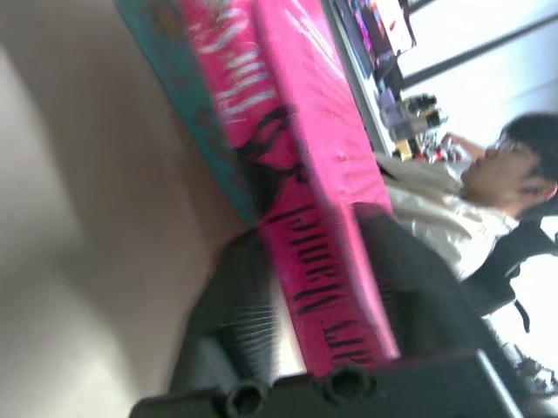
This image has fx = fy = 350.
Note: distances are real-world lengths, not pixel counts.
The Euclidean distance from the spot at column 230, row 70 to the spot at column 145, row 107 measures 67 mm.
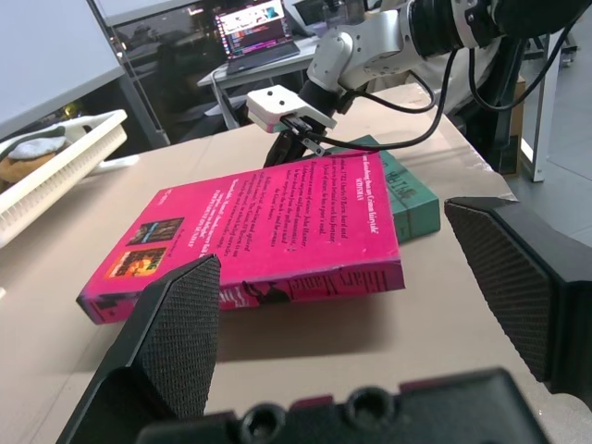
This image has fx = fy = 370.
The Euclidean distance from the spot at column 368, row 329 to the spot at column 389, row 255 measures 61 mm.
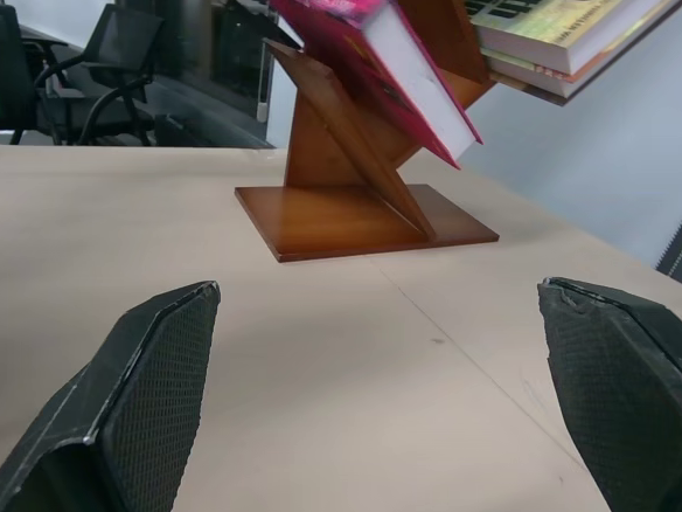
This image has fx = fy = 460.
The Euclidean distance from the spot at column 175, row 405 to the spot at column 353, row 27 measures 291 mm.
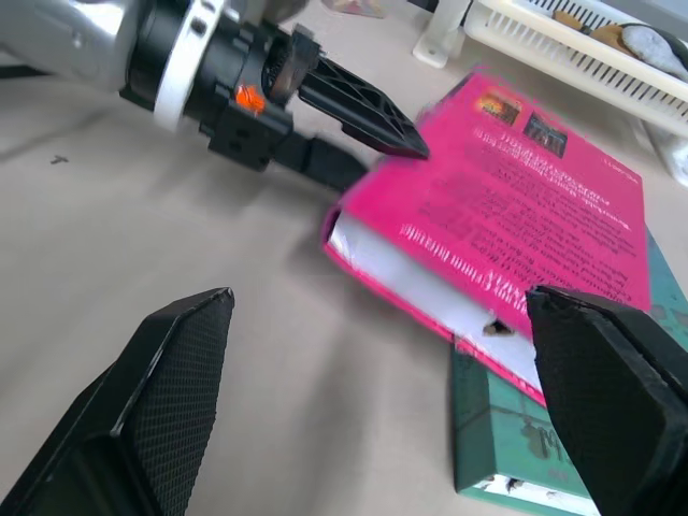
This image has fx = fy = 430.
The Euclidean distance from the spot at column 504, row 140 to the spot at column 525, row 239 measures 93 mm.
